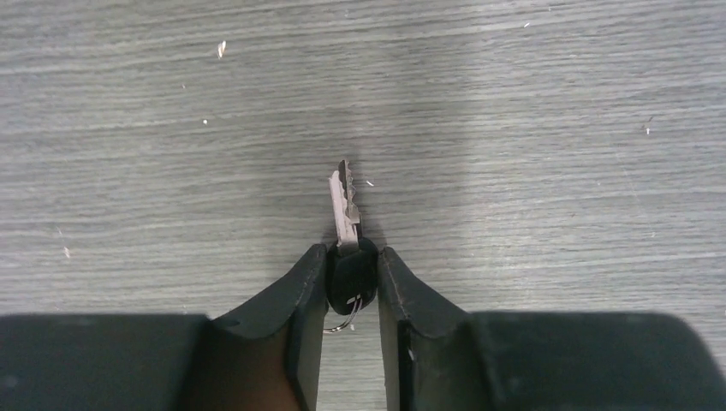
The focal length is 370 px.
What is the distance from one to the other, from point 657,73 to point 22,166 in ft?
0.83

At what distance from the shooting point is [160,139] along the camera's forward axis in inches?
5.84

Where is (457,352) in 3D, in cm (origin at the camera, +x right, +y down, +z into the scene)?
(0.9, 1.4, 3.5)

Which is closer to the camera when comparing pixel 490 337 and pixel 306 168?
pixel 490 337

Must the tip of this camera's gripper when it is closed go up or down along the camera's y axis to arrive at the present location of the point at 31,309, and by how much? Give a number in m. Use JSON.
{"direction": "down", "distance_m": 0.028}

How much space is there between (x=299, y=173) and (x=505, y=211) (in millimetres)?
83

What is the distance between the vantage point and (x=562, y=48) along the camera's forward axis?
0.435 feet

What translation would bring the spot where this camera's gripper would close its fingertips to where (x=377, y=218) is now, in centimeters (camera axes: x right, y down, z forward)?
(1.1, -1.5, 0.0)

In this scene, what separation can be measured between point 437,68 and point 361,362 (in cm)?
12.6

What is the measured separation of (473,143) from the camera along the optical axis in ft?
0.46

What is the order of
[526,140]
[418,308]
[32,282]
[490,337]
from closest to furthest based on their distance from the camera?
1. [490,337]
2. [418,308]
3. [526,140]
4. [32,282]

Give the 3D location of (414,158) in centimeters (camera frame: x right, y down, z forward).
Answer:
(2.2, -2.0, 14.4)

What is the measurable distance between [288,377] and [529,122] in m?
0.13

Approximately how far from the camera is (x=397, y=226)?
0.15 m

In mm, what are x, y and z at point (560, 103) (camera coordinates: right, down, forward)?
(75, -40, 137)

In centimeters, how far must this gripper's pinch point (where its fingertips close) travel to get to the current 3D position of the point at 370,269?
1.2

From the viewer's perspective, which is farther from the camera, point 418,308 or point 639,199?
point 639,199

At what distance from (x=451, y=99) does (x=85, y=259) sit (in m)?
0.17

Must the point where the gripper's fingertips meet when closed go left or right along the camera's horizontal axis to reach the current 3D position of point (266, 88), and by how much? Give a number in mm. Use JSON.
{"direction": "left", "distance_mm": 32}

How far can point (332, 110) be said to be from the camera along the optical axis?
0.466ft

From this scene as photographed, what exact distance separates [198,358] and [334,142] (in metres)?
0.12

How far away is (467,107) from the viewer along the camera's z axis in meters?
0.14

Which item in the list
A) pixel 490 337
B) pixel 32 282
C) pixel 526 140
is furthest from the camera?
pixel 32 282

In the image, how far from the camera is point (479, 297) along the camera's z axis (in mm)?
154

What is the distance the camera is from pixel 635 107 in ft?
0.44

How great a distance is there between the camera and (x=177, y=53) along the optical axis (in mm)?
141

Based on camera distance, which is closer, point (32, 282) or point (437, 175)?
point (437, 175)
